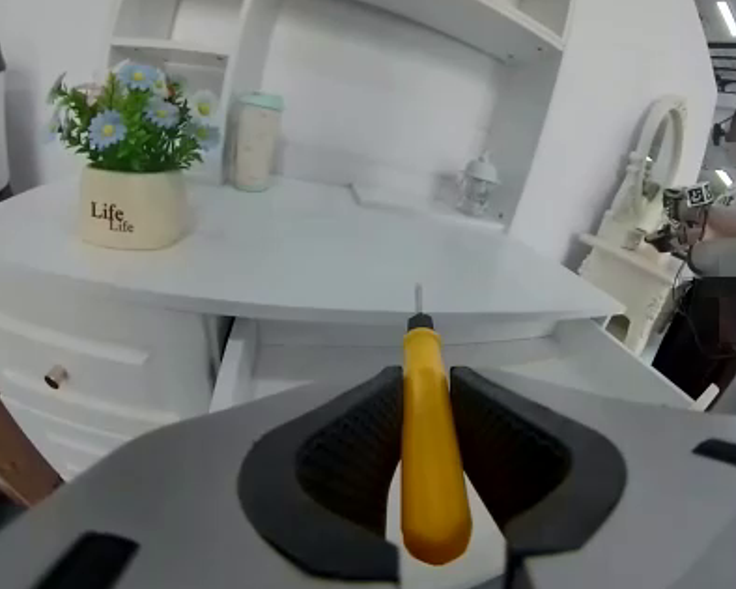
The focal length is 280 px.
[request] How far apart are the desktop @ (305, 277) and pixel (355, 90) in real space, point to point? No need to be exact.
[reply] 61 centimeters
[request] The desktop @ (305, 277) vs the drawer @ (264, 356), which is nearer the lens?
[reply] the desktop
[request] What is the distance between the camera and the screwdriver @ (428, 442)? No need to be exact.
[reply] 9 centimeters
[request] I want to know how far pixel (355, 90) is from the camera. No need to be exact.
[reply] 63 centimeters
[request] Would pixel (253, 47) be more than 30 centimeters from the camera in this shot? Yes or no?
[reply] yes
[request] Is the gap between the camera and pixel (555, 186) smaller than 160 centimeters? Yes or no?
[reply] yes
